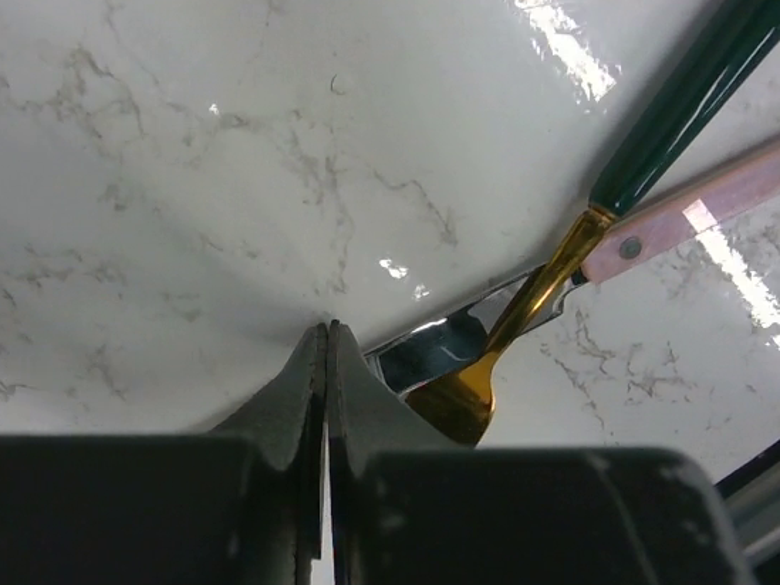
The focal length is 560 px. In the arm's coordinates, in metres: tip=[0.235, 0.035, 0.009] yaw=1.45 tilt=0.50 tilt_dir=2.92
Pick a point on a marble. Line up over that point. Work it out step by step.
Marble: at (172, 145)
Going straight down, the gripper lands at: (326, 332)
Offset right in the picture ~ -0.036 m
Offset up in the picture ~ 0.052 m
Picture right, in the arm's axes = (cos(yaw), sin(yaw)) = (cos(1.45), sin(1.45)) = (0.121, 0.993)
Picture up, in the arm's axes = (-sin(yaw), cos(yaw)) = (-0.993, 0.121)
Move = offset right * picture right + offset up * picture up = -0.036 * (0.121, 0.993) + 0.052 * (-0.993, 0.121) = (-0.056, -0.029) m
Target = tip + move = (0.235, 0.035) + (-0.056, -0.029) = (0.179, 0.006) m
Distance to move = sqrt((-0.056)**2 + (-0.029)**2) = 0.063 m
Already lined up (within 0.02 m)? 0.063 >= 0.02, so no
